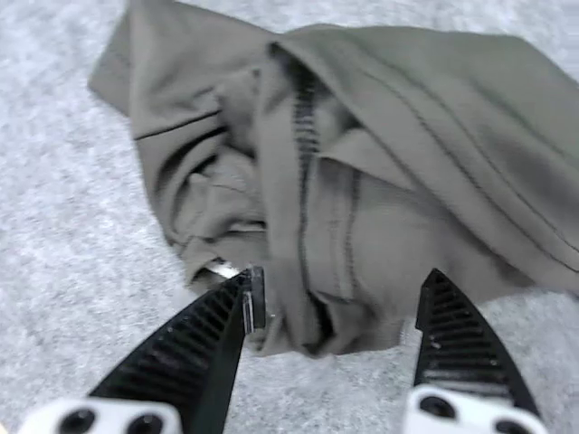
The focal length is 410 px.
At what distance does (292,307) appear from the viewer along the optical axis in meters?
0.141

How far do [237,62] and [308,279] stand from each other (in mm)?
81

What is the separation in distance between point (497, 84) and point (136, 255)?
14.4cm

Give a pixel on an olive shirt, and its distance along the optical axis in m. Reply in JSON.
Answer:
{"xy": [389, 163], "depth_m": 0.122}

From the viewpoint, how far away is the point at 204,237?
0.141 metres

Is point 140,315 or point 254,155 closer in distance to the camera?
point 254,155

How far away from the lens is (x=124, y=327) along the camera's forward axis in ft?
0.586

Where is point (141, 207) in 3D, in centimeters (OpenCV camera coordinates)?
(-5.6, -0.2, 16.9)

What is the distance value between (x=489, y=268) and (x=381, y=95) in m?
0.080

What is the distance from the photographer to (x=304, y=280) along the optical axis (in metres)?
0.138

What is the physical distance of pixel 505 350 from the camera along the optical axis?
9.0cm

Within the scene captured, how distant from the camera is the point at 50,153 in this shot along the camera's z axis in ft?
0.544

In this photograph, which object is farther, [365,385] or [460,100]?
[365,385]

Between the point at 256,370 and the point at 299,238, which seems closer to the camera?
the point at 299,238

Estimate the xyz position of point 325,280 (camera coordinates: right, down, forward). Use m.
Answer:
(0.016, 0.023, 0.137)

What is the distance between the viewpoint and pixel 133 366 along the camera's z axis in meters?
0.087

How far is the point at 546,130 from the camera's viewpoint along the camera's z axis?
11.7cm

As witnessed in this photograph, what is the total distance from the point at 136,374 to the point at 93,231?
0.333ft
